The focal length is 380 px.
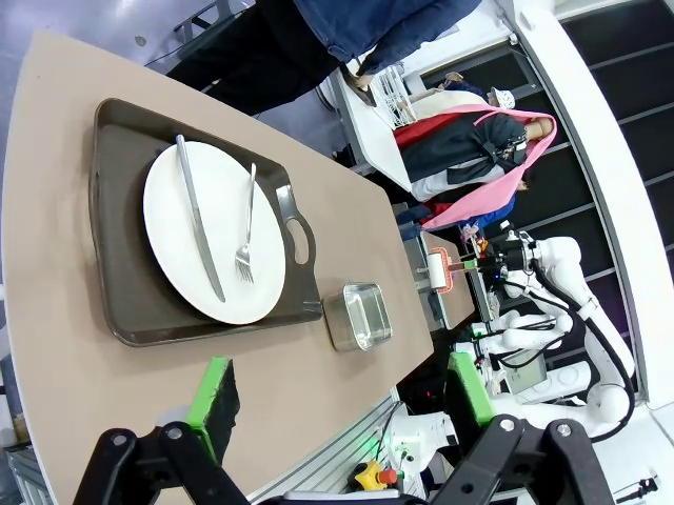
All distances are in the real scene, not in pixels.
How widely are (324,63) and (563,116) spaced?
3966 millimetres

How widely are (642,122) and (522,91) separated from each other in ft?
5.317

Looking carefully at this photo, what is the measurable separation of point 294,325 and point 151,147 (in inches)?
13.46

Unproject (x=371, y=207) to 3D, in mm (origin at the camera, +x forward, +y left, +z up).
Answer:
(1121, -104, 149)

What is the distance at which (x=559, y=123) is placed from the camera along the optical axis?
151.91 inches

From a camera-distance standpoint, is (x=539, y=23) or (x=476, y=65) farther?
(x=476, y=65)

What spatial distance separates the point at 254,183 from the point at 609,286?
4.518m

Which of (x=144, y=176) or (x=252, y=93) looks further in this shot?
(x=252, y=93)

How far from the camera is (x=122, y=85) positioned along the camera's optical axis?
418 mm

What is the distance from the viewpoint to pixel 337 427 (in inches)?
23.81

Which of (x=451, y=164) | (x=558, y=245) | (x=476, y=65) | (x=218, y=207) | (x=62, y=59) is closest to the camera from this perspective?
(x=62, y=59)

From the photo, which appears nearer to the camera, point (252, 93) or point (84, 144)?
point (84, 144)

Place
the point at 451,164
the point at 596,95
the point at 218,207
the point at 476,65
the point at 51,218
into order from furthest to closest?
1. the point at 476,65
2. the point at 596,95
3. the point at 451,164
4. the point at 218,207
5. the point at 51,218

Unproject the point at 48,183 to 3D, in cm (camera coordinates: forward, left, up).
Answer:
(30.0, 28.6, 7.4)

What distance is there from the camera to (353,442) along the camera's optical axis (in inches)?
35.37

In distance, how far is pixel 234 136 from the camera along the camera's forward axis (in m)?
0.616

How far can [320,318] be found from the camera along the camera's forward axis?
26.53 inches

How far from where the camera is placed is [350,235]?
0.916 meters

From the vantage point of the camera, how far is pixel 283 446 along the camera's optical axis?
48.0 cm

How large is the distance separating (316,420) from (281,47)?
1.011m

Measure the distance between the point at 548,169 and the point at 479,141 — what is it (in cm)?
273.9

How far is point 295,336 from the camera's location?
0.594 m

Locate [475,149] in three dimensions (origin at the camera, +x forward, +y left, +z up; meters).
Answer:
(1.926, -0.755, 0.587)
